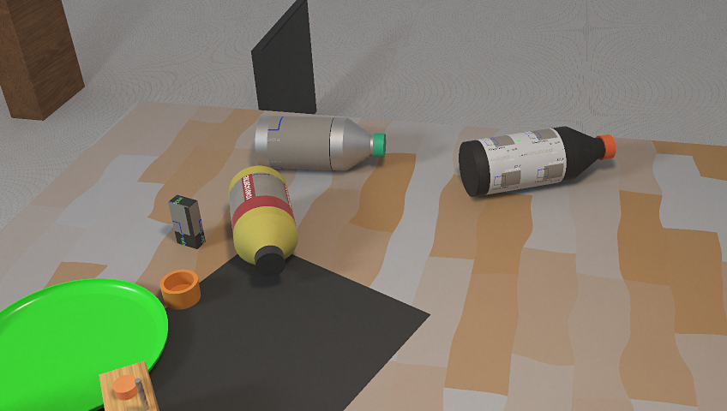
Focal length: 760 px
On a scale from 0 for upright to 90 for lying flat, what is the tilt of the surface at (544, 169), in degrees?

About 6 degrees.

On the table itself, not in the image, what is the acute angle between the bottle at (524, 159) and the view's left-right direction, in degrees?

About 13 degrees.

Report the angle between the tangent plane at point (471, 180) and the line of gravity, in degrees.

About 0 degrees.

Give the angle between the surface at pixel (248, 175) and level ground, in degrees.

About 15 degrees.

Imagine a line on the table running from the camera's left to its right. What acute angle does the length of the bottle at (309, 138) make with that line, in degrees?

About 8 degrees.

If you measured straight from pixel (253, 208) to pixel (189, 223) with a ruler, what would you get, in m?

About 0.084 m.

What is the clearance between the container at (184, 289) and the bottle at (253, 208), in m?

About 0.048 m.

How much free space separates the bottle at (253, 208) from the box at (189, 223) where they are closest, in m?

About 0.032 m.

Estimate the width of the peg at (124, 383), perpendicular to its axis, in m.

About 0.018 m.

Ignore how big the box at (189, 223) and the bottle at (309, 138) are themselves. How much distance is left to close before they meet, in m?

About 0.137 m.

